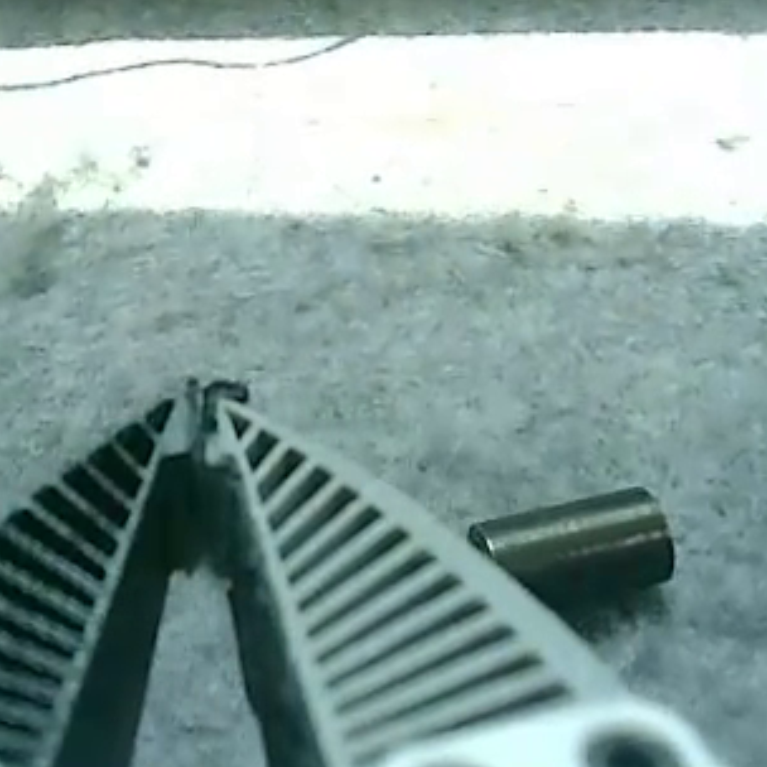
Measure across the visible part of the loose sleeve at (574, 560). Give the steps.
Actual span ≈ 1.8 cm
Endpoints: (562, 503), (584, 601)
Span in the image = √((584 − 562)² + (601 − 503)²) = 100 px
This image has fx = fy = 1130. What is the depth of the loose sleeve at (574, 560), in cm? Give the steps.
Distance = focal length × actual span ÷ span in the image = 1130 × 1.8 ÷ 100 = 20.3 cm
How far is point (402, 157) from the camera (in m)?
0.314
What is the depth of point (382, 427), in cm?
24.8
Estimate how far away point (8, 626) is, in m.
0.094
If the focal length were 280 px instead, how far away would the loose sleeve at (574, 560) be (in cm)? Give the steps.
Distance = focal length × actual span ÷ span in the image = 280 × 1.8 ÷ 100 = 5.0 cm
